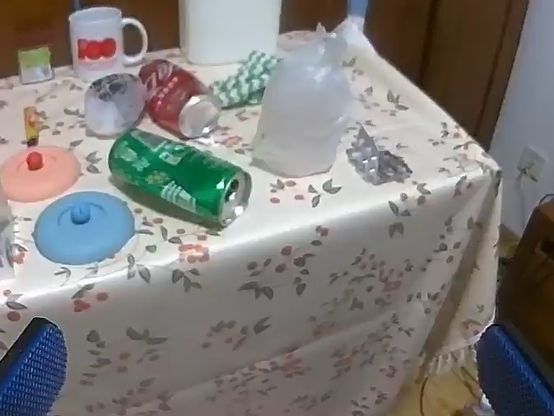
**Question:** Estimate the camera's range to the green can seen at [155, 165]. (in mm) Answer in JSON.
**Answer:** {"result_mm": 484}

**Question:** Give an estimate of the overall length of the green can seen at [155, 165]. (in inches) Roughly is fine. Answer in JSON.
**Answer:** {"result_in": 6}

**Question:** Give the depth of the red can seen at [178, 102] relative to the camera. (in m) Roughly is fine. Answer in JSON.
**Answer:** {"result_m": 0.59}

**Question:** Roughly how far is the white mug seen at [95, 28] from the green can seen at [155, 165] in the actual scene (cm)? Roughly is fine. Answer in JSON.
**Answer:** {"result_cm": 32}

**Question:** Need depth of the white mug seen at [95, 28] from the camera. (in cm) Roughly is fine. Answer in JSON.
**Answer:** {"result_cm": 68}

